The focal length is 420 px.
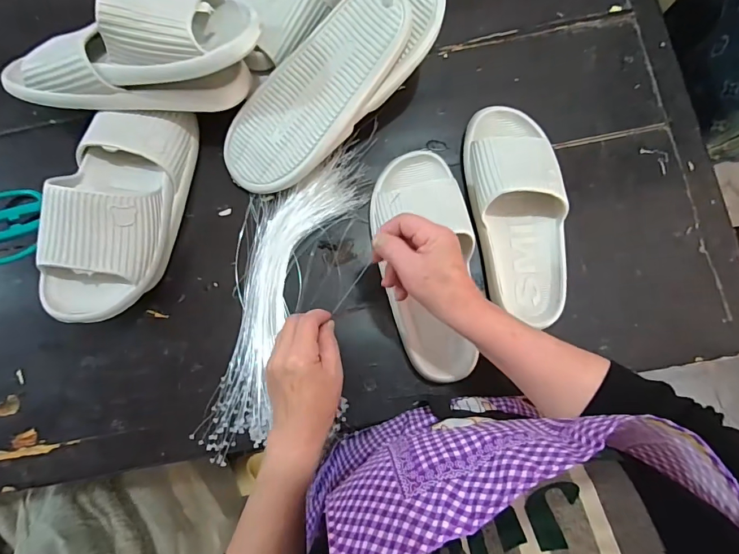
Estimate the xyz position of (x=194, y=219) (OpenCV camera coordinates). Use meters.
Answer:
(-0.213, -0.070, 0.514)

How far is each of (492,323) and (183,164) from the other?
0.388 m

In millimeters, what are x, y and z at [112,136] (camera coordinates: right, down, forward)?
(-280, -153, 461)

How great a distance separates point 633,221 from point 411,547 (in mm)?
475

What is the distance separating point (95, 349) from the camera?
0.479 meters

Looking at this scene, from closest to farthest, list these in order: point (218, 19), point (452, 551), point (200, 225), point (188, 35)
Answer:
point (452, 551), point (188, 35), point (218, 19), point (200, 225)

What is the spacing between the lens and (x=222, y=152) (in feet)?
1.683

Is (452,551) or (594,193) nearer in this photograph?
(452,551)

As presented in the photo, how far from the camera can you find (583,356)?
14.07 inches

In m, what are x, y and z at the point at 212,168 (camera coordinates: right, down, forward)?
(-0.192, -0.132, 0.517)

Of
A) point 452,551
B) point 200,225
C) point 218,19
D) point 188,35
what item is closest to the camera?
point 452,551

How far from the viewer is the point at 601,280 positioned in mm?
507

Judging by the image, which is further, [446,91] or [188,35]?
[446,91]

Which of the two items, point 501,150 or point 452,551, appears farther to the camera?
point 501,150

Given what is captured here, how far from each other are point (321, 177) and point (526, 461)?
38.2cm

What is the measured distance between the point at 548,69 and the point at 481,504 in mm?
543

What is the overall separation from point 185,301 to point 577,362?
416mm

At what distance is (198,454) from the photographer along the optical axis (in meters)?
0.464

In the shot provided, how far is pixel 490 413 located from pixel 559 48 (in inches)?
18.78

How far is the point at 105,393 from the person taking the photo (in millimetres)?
471

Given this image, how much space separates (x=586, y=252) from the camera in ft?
1.682

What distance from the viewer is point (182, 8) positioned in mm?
397

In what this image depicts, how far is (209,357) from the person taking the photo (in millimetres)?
480
